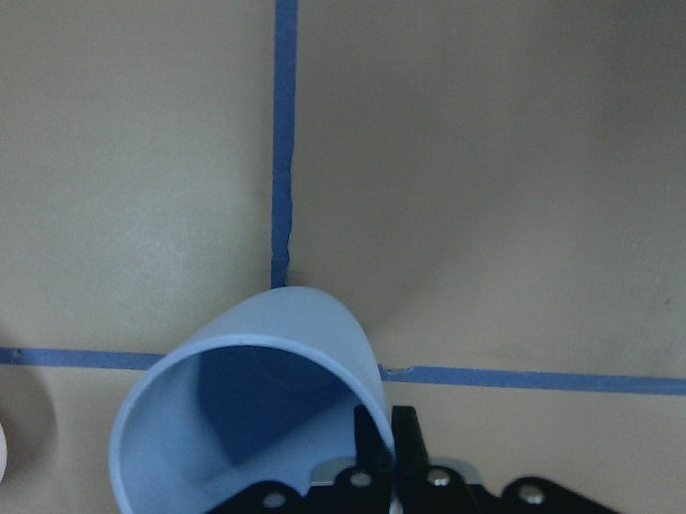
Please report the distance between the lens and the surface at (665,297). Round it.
Approx. 0.24 m.
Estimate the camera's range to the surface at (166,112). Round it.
Approx. 0.22 m.
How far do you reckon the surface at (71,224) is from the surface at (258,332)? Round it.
Approx. 0.15 m.
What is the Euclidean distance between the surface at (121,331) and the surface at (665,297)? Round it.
Approx. 0.27 m.
